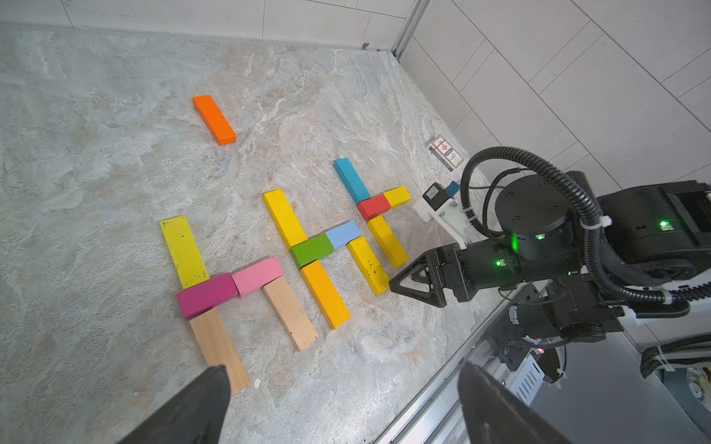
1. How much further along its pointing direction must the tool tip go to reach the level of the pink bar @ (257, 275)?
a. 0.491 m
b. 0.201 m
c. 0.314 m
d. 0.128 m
b. 0.201 m
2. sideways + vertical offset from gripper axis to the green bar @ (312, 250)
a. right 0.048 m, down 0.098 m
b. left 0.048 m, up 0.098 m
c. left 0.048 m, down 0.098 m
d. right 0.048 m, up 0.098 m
c. left 0.048 m, down 0.098 m
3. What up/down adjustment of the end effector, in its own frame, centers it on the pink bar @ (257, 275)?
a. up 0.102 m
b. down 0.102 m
b. down 0.102 m
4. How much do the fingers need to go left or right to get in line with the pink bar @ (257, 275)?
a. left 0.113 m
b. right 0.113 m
a. left 0.113 m
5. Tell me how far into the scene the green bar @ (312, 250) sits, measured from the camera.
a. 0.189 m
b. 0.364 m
b. 0.364 m
